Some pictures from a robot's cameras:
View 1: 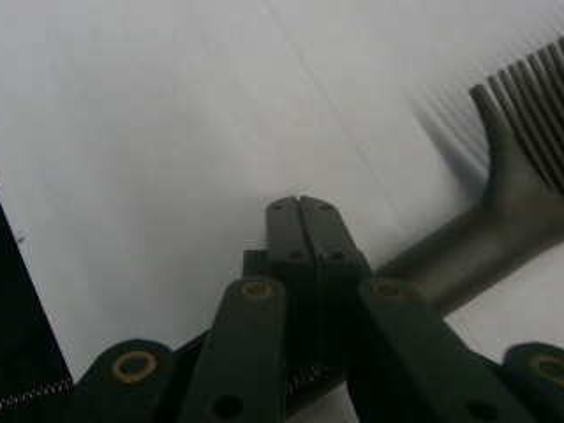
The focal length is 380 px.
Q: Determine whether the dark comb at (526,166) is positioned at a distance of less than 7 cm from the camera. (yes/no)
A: no
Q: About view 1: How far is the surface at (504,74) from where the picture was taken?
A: Maybe 11.2 cm.
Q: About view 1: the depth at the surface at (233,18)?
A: 12.3 cm from the camera.
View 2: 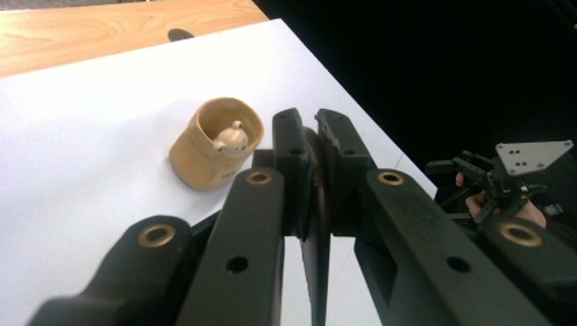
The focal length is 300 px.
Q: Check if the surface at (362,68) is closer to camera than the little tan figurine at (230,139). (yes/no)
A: no
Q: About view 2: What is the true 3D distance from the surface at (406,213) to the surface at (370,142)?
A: Straight line: 53.4 cm.
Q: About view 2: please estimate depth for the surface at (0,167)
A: That's 24.4 cm.
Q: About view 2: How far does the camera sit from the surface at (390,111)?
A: About 108.5 cm from the camera.
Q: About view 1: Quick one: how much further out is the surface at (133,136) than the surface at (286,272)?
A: Close to 4.7 cm.
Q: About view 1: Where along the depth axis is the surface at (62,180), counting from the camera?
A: The depth is 12.3 cm.
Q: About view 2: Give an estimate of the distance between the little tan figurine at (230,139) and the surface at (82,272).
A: Roughly 16.2 cm in a straight line.
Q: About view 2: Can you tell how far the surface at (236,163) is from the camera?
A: Around 30.4 cm.
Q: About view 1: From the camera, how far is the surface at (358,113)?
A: About 11.6 cm from the camera.
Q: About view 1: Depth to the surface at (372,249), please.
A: 11.2 cm.
